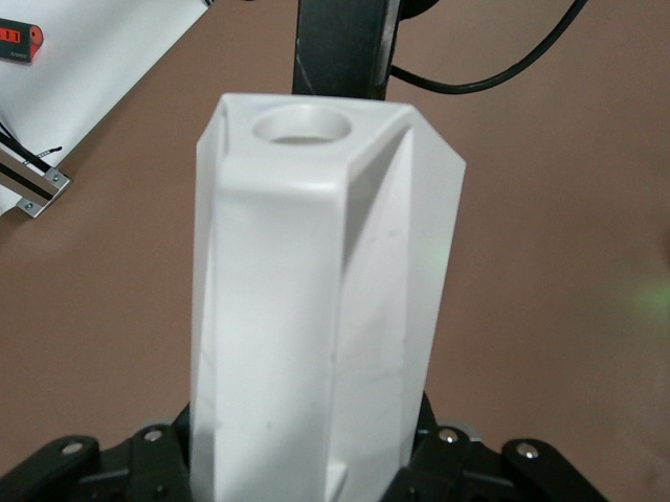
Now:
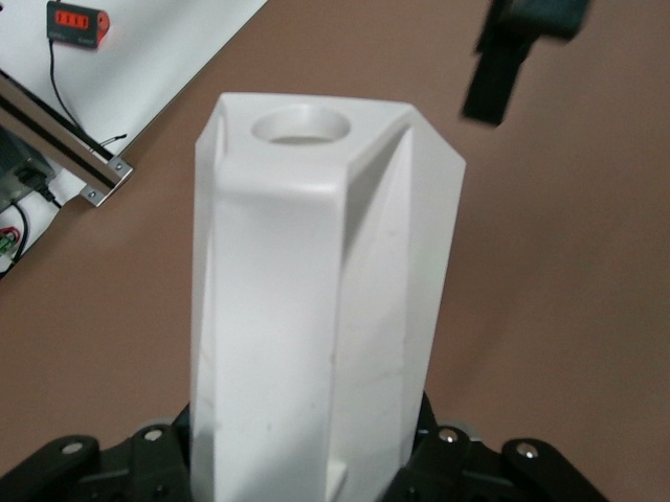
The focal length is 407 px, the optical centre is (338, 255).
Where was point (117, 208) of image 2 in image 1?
[56, 219]
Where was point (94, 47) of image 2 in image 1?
[28, 61]
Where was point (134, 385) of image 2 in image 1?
[75, 389]
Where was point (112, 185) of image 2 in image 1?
[49, 197]
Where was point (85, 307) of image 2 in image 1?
[24, 317]
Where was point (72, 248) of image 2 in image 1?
[10, 259]
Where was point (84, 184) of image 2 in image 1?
[19, 197]
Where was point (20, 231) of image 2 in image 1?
out of view
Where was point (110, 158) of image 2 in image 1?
[47, 170]
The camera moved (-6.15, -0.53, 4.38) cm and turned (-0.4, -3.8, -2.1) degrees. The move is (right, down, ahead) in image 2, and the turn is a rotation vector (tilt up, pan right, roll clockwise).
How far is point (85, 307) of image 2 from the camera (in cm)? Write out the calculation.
Match in image 1: (24, 317)
Lens distortion: small
With the camera's turn undone = (24, 317) rotated by (0.4, 3.8, 2.1) degrees = (63, 301)
Parallax in x = 63 - 85 = -22 px
Pixels from centre = 63 - 338 = -275 px
Depth = (focal length * move right - pixels from centre * move ahead) / parallax = (407 * (-6.15) - (-275) * 4.38) / (-22) = (-2503.05 - (-1204.5)) / (-22) = -1298.55 / (-22) = 59.0 cm
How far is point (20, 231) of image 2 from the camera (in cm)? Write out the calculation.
Match in image 1: out of view, so can't triangulate
Estimated depth ≈ 61.2 cm
